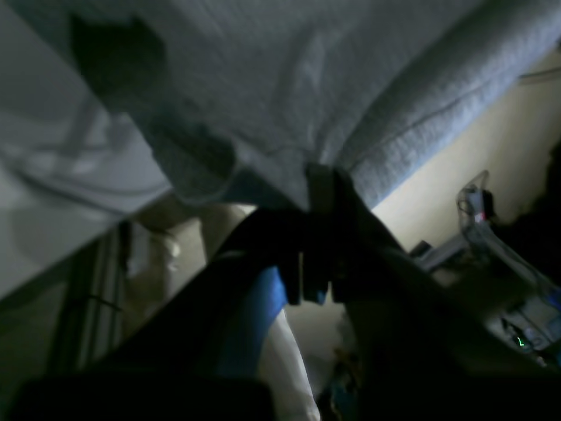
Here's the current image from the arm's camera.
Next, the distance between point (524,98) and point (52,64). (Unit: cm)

144.7 cm

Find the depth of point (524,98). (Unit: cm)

111.9 cm

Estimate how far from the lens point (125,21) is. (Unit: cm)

16.1 cm

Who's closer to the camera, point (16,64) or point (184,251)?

point (16,64)

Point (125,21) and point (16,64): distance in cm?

7.7 cm

